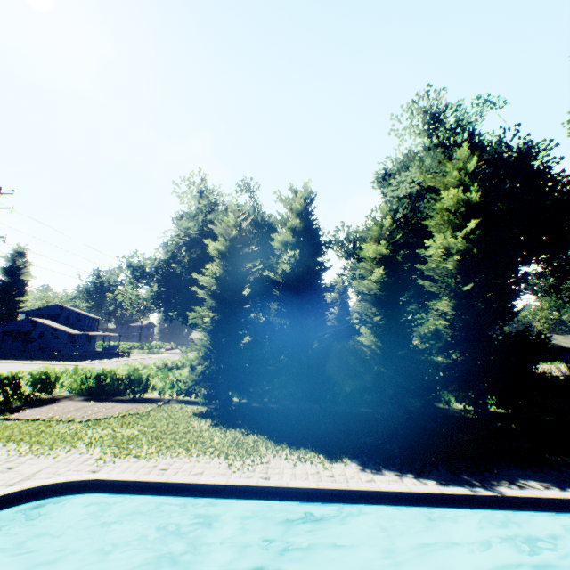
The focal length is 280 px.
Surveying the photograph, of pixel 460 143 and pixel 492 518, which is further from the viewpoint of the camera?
pixel 460 143

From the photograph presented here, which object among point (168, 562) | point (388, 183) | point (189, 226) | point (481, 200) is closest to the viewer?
point (168, 562)

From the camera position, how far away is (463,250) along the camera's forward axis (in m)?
16.9

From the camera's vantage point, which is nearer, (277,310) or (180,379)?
(277,310)

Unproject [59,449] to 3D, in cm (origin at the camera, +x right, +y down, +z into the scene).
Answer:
(-782, 569, 988)

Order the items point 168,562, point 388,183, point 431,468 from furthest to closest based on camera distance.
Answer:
1. point 388,183
2. point 431,468
3. point 168,562

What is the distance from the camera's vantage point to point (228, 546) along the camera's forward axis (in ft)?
24.8

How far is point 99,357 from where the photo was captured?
47281 mm

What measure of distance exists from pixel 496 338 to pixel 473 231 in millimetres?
6661

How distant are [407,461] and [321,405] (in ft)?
19.3

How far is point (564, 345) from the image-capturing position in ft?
152

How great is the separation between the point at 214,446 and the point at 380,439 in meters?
6.80

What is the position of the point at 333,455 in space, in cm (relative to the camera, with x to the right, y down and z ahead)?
(171, 602, 1006)

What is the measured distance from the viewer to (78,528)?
25.0ft

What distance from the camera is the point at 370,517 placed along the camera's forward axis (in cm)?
763

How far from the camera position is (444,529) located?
24.8ft

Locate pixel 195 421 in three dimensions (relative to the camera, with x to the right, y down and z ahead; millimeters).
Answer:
(-4309, 6581, 13719)

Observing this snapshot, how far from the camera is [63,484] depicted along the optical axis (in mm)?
7672

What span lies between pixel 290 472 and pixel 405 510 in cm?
324

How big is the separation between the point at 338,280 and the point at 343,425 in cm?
5365

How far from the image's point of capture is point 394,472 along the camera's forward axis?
887cm

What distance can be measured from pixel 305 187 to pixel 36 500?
18245mm
